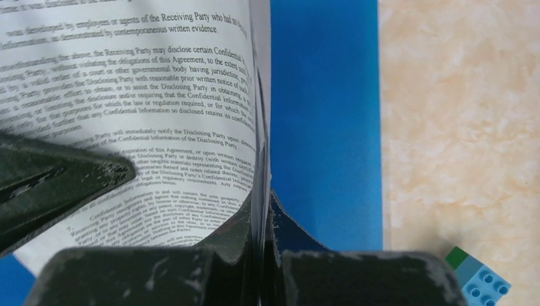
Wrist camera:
Does the folder at (325, 115) sit beyond the 60 cm mark from the camera? (Y/N)
=> N
Does the files at (146, 95) sit beyond the 20 cm mark from the camera? (Y/N)
=> N
Does the spot at (202, 13) sit beyond the 18 cm mark from the camera? (Y/N)
=> N
